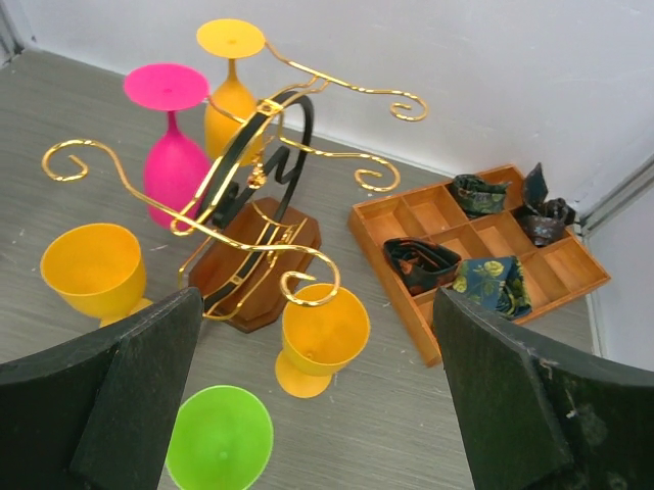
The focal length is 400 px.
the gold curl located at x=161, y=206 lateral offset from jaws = Left 4.7 inches
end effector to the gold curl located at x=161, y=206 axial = 5.5 inches
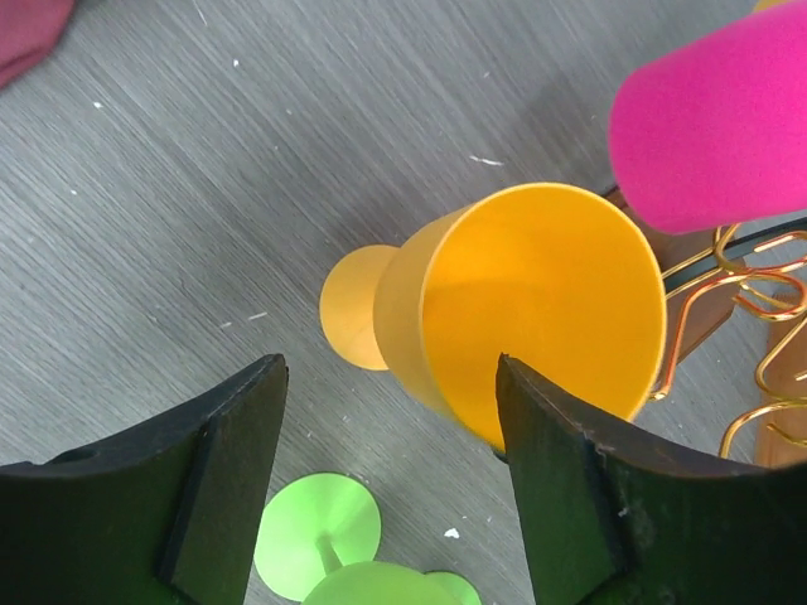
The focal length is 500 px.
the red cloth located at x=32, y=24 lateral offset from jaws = Left 6.4 inches
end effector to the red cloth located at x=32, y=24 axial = 6.2 inches
